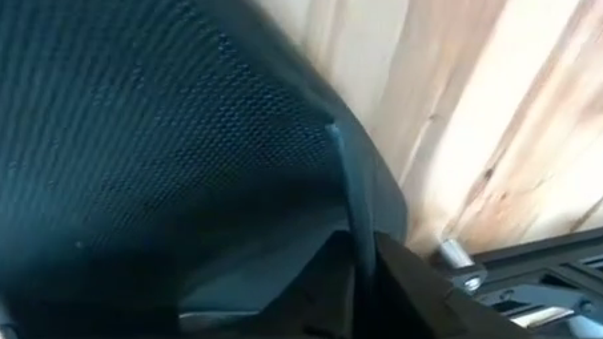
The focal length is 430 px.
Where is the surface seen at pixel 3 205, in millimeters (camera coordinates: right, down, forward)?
(-89, 11, 133)

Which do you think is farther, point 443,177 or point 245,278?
point 443,177

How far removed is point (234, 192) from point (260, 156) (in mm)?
17

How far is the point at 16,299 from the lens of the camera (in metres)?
0.152

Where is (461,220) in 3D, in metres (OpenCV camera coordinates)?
(0.092, 0.029, 0.241)

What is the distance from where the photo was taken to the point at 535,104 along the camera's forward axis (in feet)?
0.621

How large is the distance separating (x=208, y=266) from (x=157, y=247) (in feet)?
0.069

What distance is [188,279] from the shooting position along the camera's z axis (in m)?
0.169

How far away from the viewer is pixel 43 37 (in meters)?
0.112

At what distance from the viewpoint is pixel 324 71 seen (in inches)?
5.72

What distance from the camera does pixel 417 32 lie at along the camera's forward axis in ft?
0.478

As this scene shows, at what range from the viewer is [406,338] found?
6.7 cm

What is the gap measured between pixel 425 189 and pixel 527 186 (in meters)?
0.073

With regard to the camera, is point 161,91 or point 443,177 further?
point 443,177

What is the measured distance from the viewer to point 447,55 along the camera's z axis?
0.511ft

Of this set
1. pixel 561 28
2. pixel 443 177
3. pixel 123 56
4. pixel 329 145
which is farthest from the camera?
pixel 443 177

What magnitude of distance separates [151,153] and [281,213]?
4.9 cm
